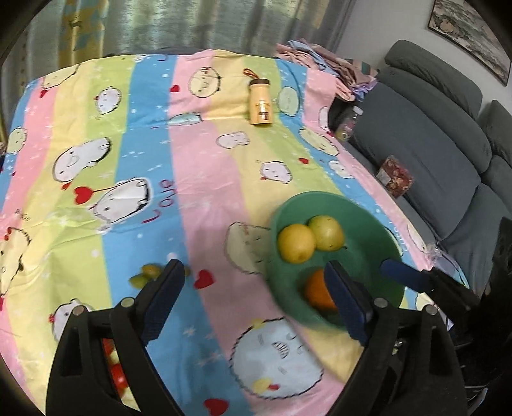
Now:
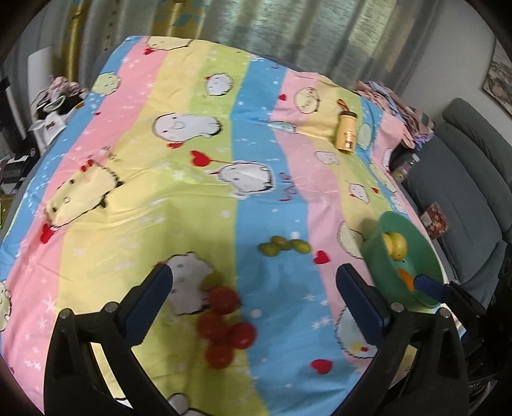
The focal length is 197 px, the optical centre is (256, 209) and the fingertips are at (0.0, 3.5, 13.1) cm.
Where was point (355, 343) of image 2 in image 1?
[258, 380]
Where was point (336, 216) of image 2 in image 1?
[224, 219]
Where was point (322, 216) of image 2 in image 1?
[203, 225]
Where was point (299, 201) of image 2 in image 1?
[169, 215]
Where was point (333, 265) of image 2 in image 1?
[219, 286]
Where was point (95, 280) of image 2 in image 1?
[31, 334]
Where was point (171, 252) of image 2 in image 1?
[58, 303]
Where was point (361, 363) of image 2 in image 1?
[265, 406]
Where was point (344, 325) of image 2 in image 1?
[240, 360]
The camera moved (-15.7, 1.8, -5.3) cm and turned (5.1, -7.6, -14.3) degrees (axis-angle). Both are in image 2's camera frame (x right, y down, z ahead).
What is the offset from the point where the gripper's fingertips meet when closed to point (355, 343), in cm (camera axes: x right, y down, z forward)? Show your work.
Match in image 1: (258, 380)
Lens distortion: too large to triangulate
Depth ~ 19.1 cm
Right of the camera ~ 13.0 cm
Down from the camera ~ 17.8 cm
Offset = (right, down, depth) - fingertips = (13.0, 17.8, 19.1) - (0.0, 3.5, 13.1) = (13.0, 14.3, 6.0) cm
If I closed now, would that point be between the fingertips? no
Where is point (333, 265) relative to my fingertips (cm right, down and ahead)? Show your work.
Match in image 1: (219, 286)
Lens distortion: too large to triangulate
Depth ~ 27.3 cm
Right of the camera ~ 11.6 cm
Down from the camera ~ 8.4 cm
Offset = (right, down, depth) - fingertips = (11.6, 8.4, 27.3) - (0.0, 3.5, 13.1) = (11.6, 4.9, 14.2) cm
If I closed now, would that point be between the fingertips? no
